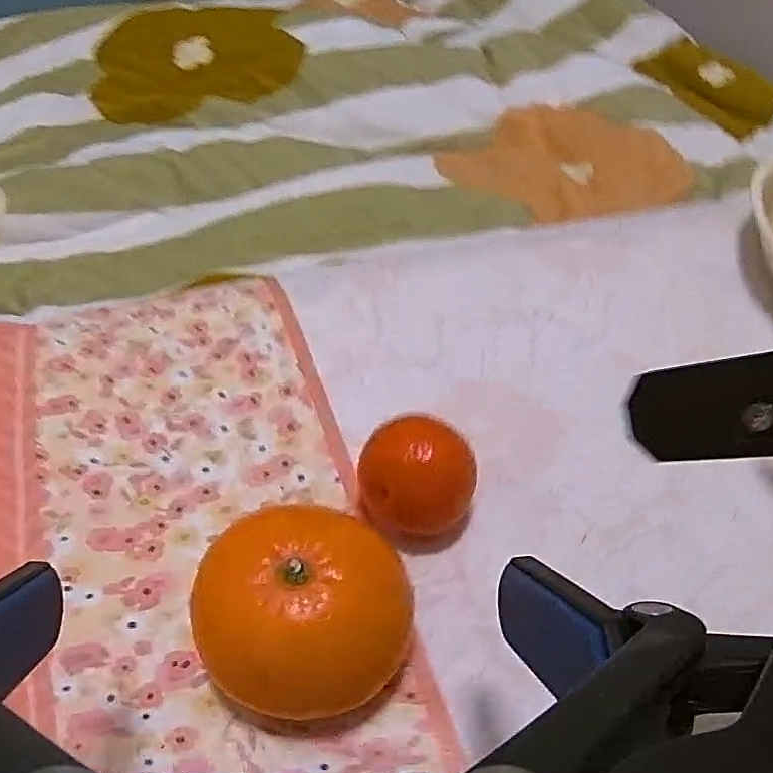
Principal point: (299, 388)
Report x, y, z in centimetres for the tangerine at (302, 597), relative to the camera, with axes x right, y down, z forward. (0.5, 4.7, 17.6)
